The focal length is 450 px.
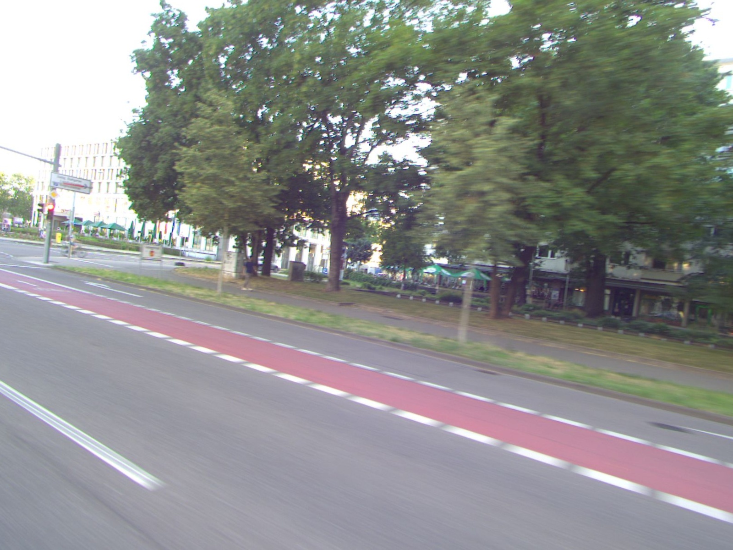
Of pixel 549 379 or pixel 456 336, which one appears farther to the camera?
pixel 456 336

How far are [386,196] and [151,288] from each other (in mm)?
9868

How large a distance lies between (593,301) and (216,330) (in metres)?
31.7

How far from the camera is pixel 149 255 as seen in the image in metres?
20.4

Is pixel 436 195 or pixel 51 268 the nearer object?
pixel 436 195

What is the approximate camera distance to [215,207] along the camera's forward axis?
666 inches

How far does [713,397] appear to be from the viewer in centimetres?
916

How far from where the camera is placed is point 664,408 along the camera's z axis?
8133 mm

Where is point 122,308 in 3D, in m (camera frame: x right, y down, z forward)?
(-6.25, 0.82, 11.77)

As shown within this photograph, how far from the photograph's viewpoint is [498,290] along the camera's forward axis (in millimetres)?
19519

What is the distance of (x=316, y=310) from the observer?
1707 cm

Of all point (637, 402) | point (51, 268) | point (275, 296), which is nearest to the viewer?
point (637, 402)

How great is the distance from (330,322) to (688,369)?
1047 centimetres

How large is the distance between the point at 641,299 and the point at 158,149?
46.6 m

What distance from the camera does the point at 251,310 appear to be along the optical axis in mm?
14801

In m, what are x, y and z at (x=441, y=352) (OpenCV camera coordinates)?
(1.85, 1.83, 11.01)

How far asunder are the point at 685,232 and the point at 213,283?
21818 millimetres

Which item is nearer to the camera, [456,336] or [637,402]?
[637,402]

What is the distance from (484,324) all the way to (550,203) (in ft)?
18.6

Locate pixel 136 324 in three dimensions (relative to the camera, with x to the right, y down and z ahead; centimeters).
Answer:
(-472, 99, 944)

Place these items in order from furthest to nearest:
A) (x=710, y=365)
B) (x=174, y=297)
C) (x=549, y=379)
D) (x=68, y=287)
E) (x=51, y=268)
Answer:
1. (x=51, y=268)
2. (x=174, y=297)
3. (x=68, y=287)
4. (x=710, y=365)
5. (x=549, y=379)

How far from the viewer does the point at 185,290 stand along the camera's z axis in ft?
61.8

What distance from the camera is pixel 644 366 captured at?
12.7 metres
